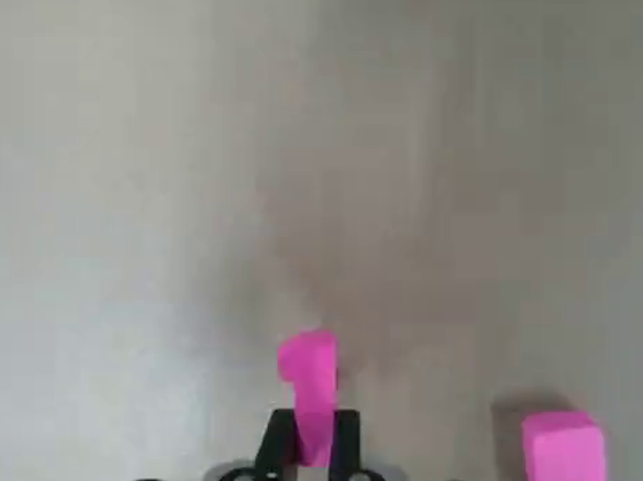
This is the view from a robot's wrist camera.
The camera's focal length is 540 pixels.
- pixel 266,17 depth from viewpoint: 16.9 cm
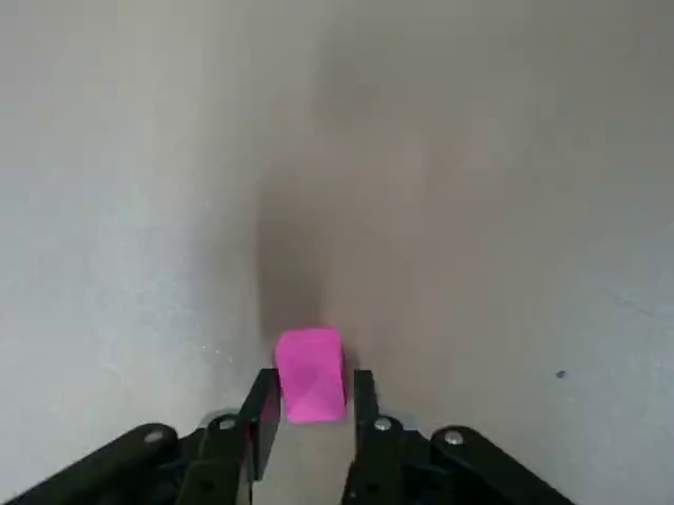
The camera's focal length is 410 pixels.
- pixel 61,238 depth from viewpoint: 15.8 cm
